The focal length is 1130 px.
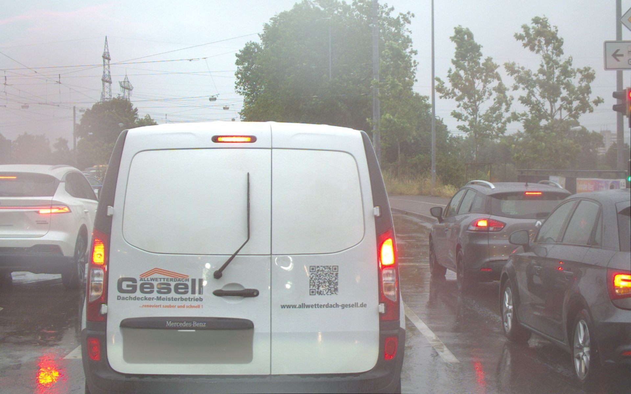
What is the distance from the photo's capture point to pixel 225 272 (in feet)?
19.0

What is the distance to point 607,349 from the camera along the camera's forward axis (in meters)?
7.48

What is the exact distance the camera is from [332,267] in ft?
19.1

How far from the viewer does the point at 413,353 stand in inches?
232

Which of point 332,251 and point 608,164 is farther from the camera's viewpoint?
point 608,164

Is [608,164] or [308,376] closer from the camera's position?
[308,376]

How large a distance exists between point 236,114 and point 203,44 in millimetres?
394

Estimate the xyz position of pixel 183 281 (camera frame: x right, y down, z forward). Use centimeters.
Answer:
(-66, 45, 576)

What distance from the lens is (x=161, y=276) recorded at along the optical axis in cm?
578

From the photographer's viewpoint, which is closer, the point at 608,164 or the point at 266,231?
the point at 266,231

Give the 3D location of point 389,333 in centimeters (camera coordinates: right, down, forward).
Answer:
(39, 72, 580)

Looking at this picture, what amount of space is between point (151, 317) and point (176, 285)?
21cm

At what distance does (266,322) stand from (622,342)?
2.78 metres

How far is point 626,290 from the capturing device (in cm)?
738

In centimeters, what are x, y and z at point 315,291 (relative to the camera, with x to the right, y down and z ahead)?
(1, 50, 579)

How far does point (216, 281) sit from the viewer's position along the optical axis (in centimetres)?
576

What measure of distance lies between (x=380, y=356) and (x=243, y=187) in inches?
43.9

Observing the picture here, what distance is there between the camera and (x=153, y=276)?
578 cm

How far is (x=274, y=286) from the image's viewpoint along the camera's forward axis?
18.9ft

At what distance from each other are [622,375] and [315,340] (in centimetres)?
264

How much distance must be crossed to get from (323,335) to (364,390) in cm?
35
